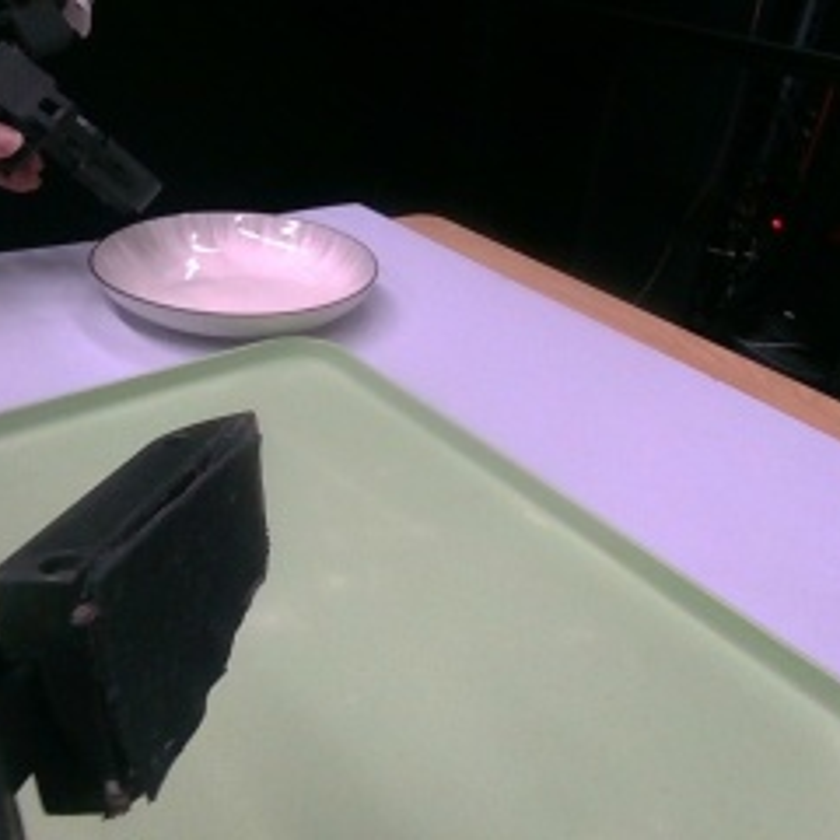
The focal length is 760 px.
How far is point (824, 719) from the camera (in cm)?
28.3
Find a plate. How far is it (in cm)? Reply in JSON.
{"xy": [236, 267], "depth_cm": 56.1}
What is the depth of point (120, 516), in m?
0.069
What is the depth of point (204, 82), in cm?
87.6
